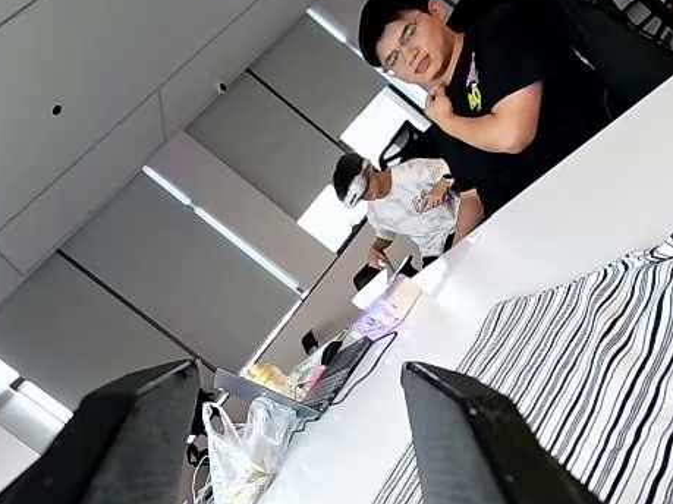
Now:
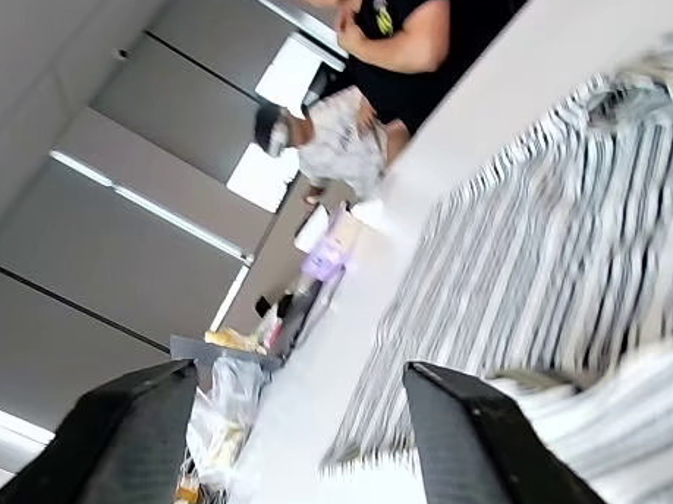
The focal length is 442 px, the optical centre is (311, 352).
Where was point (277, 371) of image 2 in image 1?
[312, 422]
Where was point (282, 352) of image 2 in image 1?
[320, 403]
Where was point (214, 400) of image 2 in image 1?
[245, 439]
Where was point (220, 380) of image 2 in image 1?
[255, 419]
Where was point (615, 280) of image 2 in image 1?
[670, 467]
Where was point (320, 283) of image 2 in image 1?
[369, 342]
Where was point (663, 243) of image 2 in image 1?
out of view
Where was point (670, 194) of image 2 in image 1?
out of view
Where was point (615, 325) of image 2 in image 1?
out of view
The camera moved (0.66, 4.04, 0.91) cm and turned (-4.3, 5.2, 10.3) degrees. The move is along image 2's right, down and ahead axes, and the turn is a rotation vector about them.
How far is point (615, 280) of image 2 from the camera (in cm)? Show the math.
Match in image 1: (670, 467)
Lens distortion: small
Without the rotation = (670, 467) rotated by (4.3, -5.2, -10.3) degrees = (615, 369)
Disparity in y = 369 − 280 = 89 px
Pixels from centre = 369 − 352 = 17 px
Depth = (focal length × move down − pixels from centre × move ahead) ÷ disparity = (442 × 4.04 − 17 × 0.91) ÷ 89 = (1785.68 − 15.47) ÷ 89 = 1770.21 ÷ 89 = 19.9 cm
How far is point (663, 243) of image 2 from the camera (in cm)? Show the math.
Match in image 1: out of view, so can't triangulate
Estimated depth ≈ 18.6 cm
